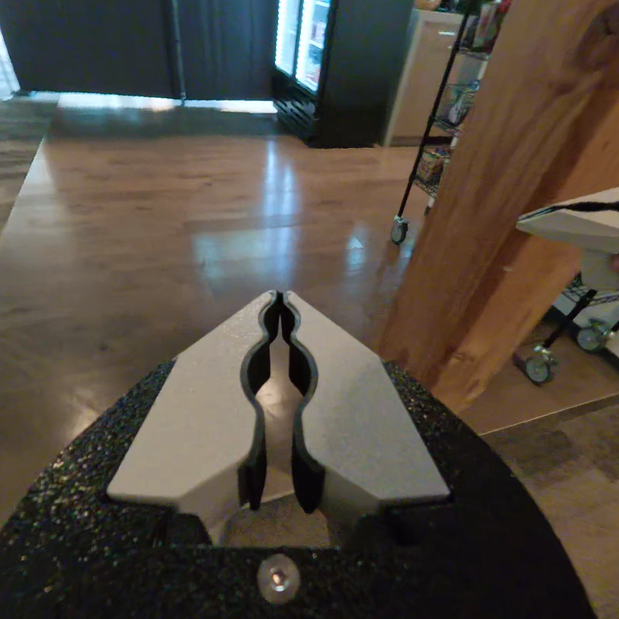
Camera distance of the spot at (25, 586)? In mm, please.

approximately 47 millimeters

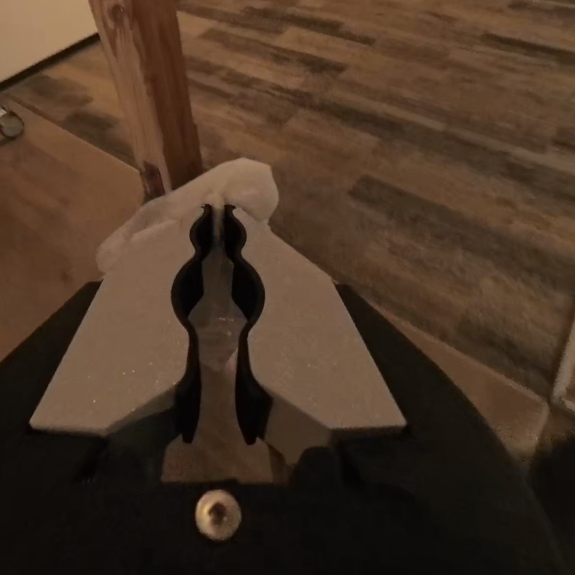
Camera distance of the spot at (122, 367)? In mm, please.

approximately 71 millimeters

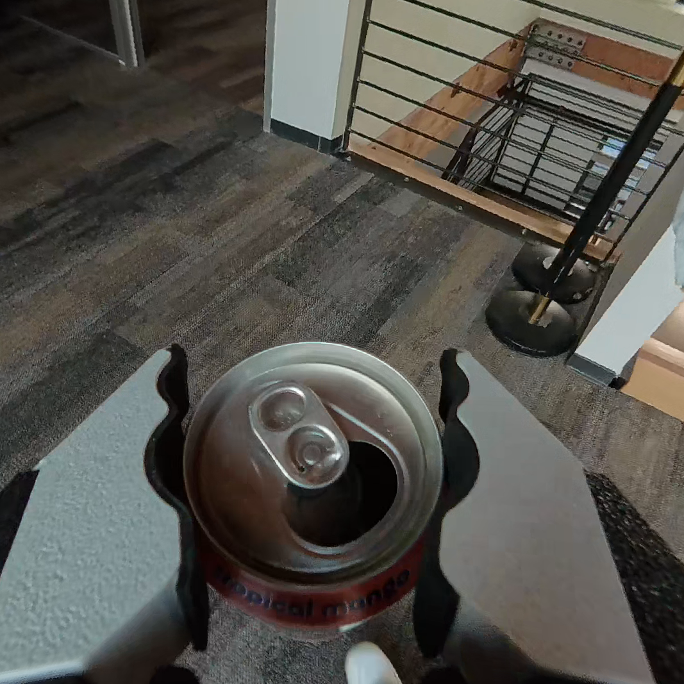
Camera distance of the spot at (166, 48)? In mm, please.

approximately 3261 millimeters

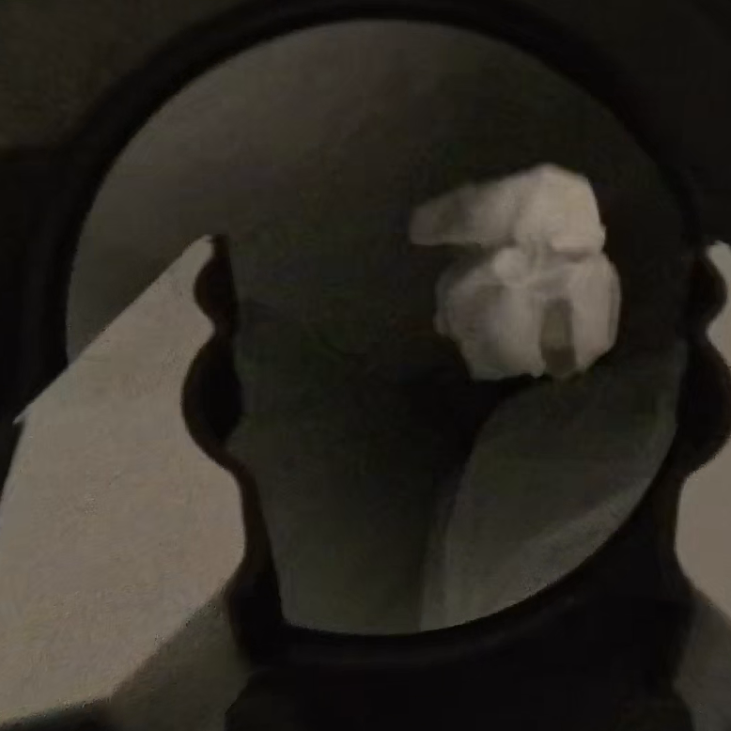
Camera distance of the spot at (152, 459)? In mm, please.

approximately 88 millimeters

